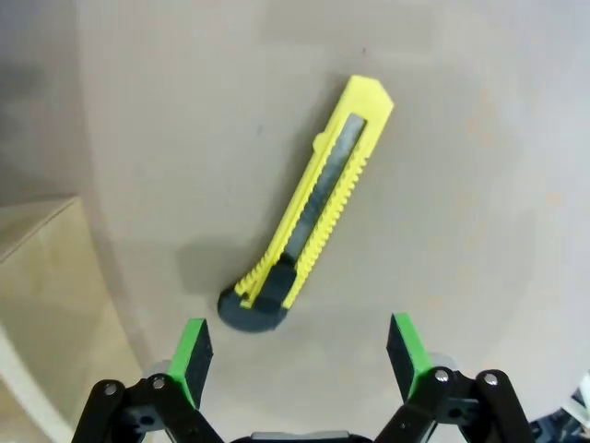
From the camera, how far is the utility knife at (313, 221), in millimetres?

162

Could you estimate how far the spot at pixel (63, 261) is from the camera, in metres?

0.136

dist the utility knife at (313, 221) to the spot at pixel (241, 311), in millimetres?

64

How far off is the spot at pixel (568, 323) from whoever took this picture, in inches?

8.9

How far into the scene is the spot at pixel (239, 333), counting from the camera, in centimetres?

19.7

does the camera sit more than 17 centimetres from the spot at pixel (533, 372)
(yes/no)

yes

